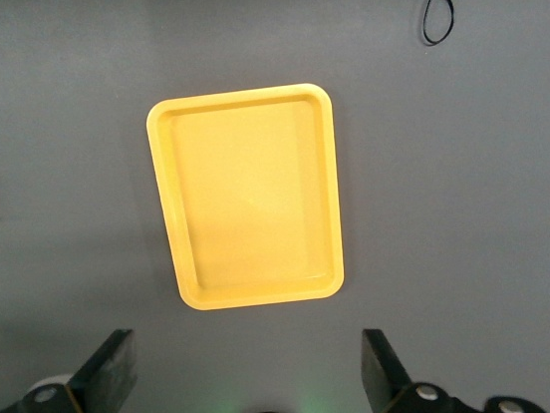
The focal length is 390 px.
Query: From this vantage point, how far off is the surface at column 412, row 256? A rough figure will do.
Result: 25 in
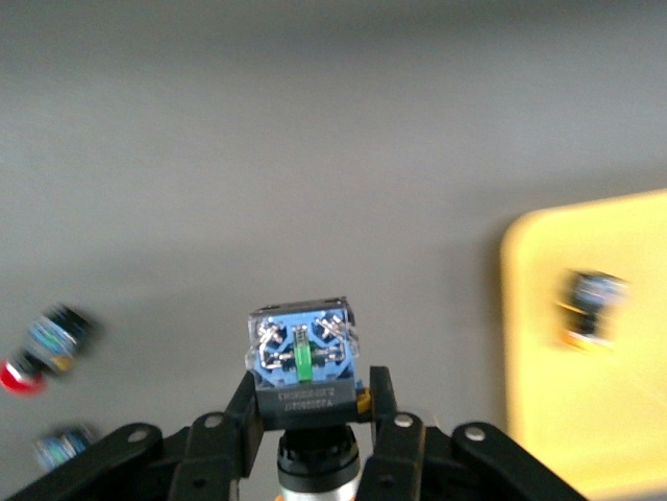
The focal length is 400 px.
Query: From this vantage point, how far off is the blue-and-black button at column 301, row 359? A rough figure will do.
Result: 5 in
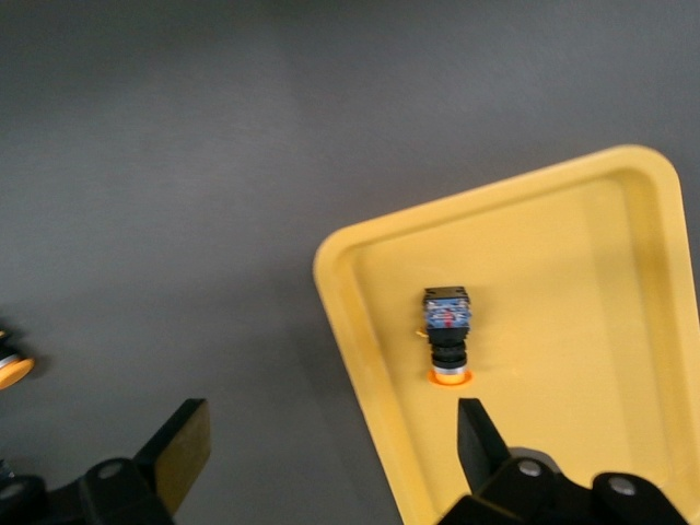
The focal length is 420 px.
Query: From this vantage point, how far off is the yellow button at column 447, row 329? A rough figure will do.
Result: 13 in
